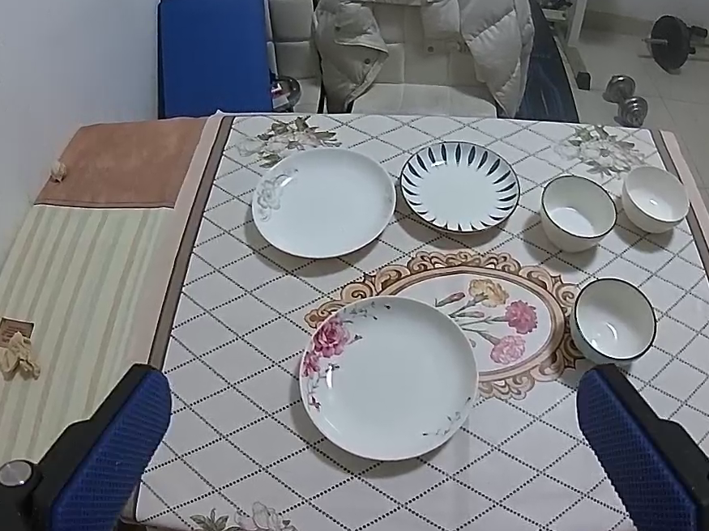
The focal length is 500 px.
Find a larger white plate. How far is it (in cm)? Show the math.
Location: (388, 371)
Opposite edges: (300, 378), (477, 378)
Size in the image = 477 − 300 = 177 px
True size ≈ 20.2 cm
Depth = focal length × true size / size in the image = 500 × 20.2 / 177 = 57.1 cm
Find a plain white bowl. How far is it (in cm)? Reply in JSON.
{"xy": [577, 217], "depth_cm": 68.9}
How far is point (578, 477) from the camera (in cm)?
46.7
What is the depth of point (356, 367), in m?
0.564
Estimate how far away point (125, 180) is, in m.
0.762
